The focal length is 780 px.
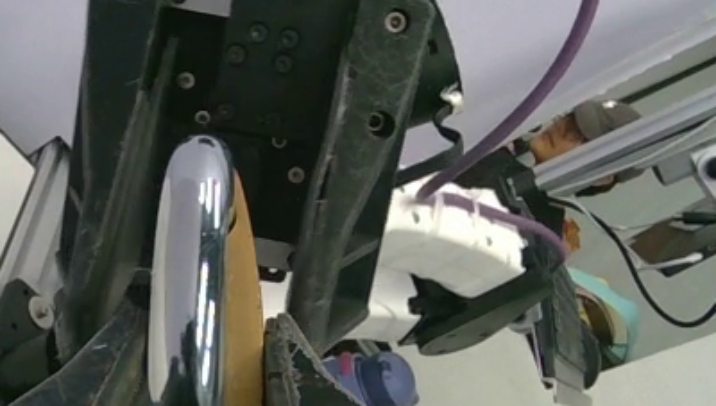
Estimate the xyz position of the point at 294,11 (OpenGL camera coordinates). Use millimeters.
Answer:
(-20, 57, -235)

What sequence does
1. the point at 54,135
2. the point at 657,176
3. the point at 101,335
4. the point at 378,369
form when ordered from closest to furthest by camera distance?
the point at 101,335 < the point at 54,135 < the point at 657,176 < the point at 378,369

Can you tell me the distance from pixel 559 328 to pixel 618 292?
2.415 meters

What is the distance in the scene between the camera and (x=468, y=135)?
2.929 ft

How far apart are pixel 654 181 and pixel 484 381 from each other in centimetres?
212.7

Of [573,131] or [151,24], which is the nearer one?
[151,24]

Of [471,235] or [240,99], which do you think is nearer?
[240,99]

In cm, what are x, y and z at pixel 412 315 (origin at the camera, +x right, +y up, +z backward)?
(3.8, -8.2, -57.3)

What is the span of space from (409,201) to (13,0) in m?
0.448

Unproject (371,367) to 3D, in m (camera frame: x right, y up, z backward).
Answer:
(0.013, -0.189, -0.895)

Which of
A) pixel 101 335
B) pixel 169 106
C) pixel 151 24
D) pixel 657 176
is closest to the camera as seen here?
pixel 101 335

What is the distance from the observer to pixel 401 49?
0.229m

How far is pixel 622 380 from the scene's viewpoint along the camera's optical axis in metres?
2.710

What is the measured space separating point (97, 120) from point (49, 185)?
57.9cm

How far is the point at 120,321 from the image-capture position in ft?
0.423

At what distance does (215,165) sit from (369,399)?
0.809 m

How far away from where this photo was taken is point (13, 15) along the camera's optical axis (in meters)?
0.684

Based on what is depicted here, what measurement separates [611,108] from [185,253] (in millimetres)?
818

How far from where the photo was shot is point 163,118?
0.763 feet

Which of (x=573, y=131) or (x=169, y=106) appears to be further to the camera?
(x=573, y=131)

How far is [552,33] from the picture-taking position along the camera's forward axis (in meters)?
0.829

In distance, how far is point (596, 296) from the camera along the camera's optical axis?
2.999m

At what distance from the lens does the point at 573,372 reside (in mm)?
883
